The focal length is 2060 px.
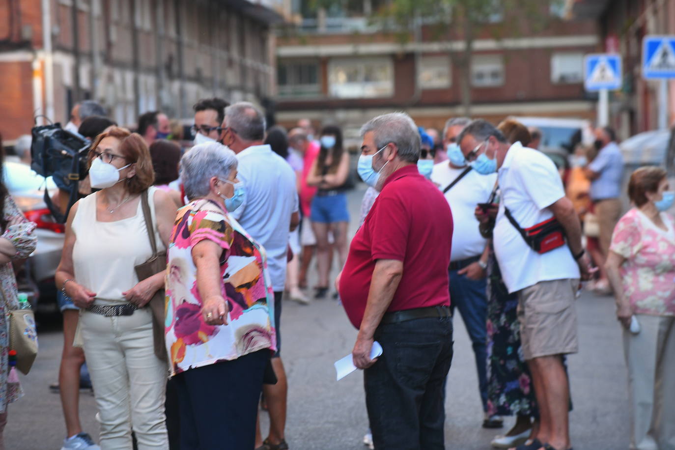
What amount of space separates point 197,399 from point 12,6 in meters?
40.1

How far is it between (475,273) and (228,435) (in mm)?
4780

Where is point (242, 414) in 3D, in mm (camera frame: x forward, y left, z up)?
(8953, 412, -825)

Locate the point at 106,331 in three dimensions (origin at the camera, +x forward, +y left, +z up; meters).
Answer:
(9.95, 1.12, -0.52)

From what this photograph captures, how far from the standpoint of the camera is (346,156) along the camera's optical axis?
82.7 feet

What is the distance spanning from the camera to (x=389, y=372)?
29.2ft

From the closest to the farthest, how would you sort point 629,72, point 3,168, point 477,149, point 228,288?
point 228,288, point 3,168, point 477,149, point 629,72

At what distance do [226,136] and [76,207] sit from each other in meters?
2.24

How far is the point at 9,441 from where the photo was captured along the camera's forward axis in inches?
514

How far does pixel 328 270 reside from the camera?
85.4ft

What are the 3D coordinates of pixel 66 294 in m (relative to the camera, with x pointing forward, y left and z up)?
(10.18, 1.34, -0.34)

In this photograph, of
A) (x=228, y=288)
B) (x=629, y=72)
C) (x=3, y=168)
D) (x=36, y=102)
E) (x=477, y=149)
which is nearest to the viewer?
(x=228, y=288)

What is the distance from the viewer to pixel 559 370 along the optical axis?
12008 mm

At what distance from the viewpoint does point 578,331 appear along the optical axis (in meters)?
21.2

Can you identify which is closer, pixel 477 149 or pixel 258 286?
pixel 258 286

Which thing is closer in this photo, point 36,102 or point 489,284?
point 489,284

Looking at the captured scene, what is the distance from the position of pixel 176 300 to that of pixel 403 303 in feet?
3.24

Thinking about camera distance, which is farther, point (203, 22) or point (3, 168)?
point (203, 22)

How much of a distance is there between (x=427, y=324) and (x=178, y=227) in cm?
117

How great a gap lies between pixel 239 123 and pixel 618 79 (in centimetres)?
2285

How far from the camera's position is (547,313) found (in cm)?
1192

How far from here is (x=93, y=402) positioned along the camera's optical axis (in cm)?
1503

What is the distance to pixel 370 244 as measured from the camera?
9008 millimetres
